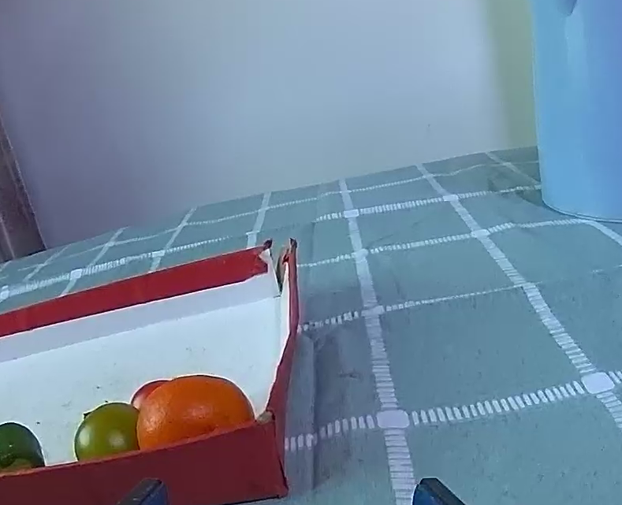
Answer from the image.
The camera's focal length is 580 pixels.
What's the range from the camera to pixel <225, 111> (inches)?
47.0 in
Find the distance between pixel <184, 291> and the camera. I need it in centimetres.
37.6 cm
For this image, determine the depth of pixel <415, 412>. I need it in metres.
0.236 m
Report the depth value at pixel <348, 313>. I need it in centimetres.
33.9 cm
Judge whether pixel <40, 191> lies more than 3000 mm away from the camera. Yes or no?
No
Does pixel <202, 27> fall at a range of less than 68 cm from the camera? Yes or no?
No
